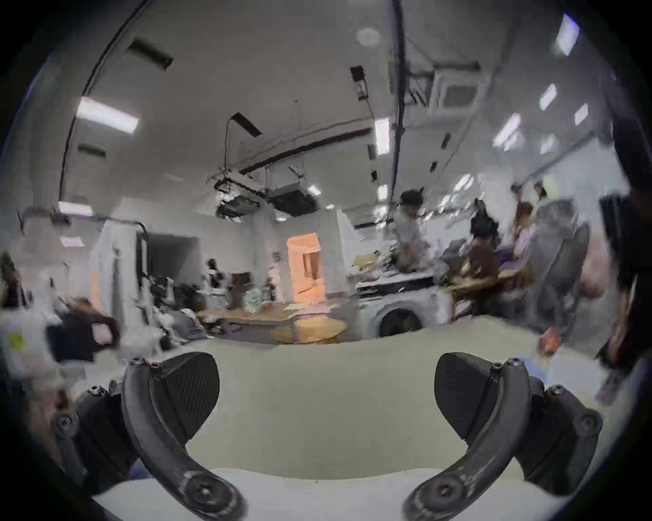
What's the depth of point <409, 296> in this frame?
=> approximately 1276 millimetres
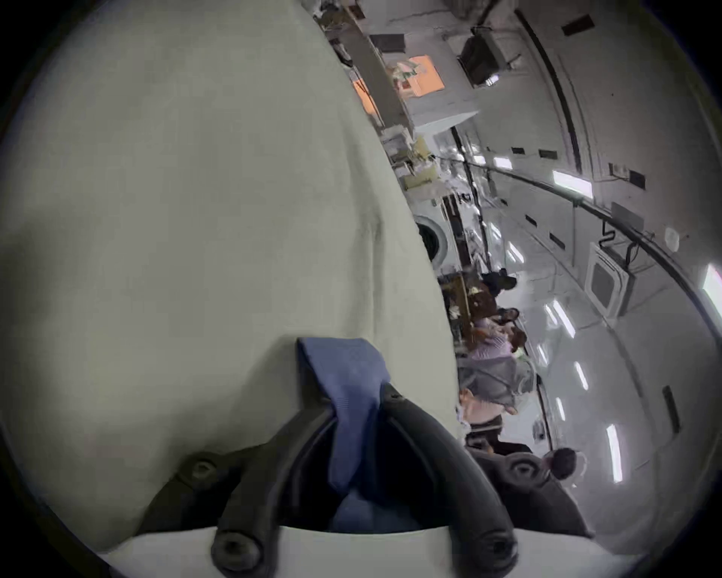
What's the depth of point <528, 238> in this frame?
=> approximately 6316 millimetres
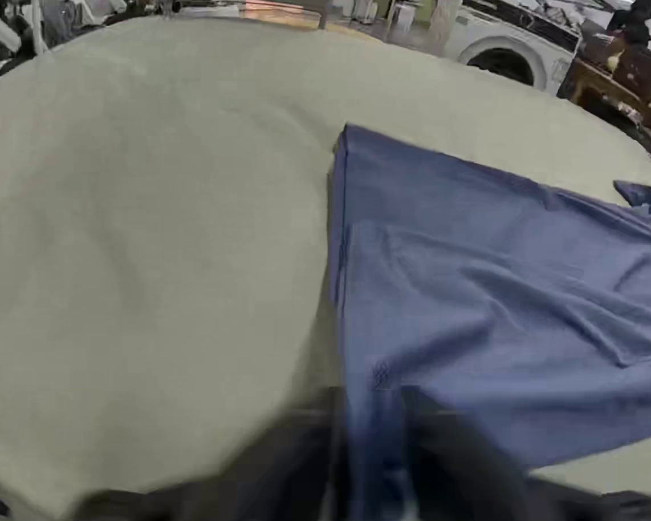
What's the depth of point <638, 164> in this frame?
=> approximately 572 millimetres
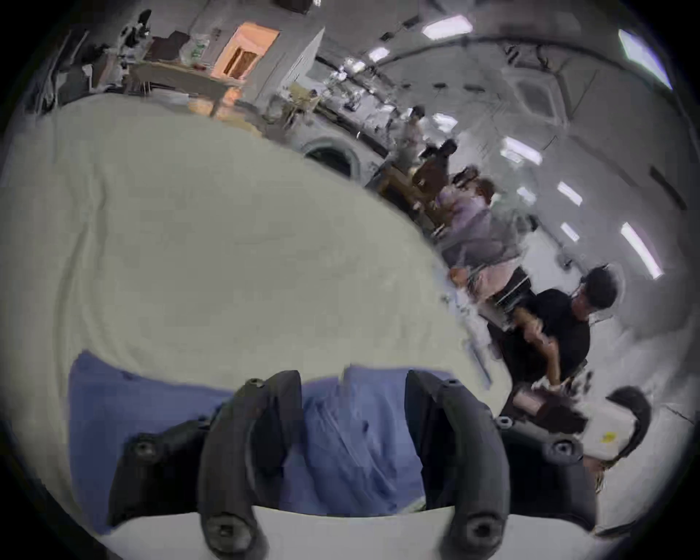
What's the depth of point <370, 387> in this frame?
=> approximately 229 millimetres
